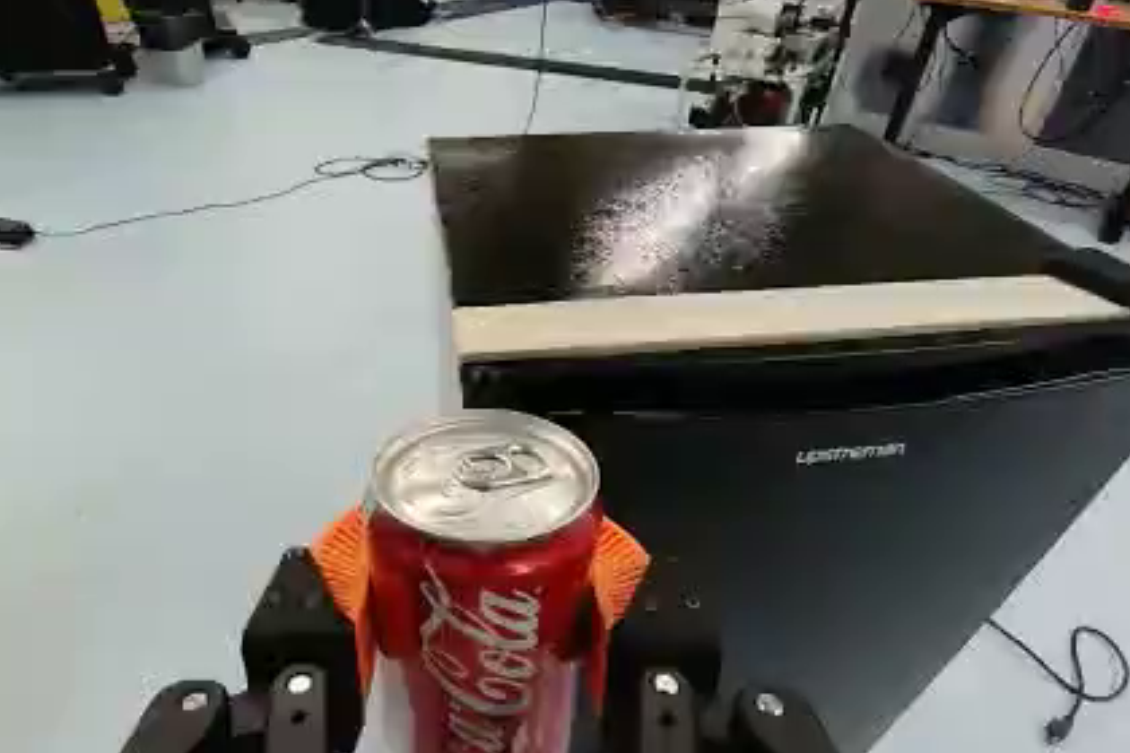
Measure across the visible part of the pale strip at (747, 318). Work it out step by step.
True size ≈ 42.5 cm
Edges: (456, 334), (1101, 299)
Apparent size = √((1101 - 456)² + (334 - 299)²) = 646 px
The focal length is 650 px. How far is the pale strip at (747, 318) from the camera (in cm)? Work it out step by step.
Distance = focal length · true size / apparent size = 650 · 42.5 / 646 = 42.8 cm
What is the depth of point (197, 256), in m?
2.163
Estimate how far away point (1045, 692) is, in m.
1.070
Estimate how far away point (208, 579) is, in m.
1.158
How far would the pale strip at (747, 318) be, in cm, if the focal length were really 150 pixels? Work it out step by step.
Distance = focal length · true size / apparent size = 150 · 42.5 / 646 = 9.9 cm
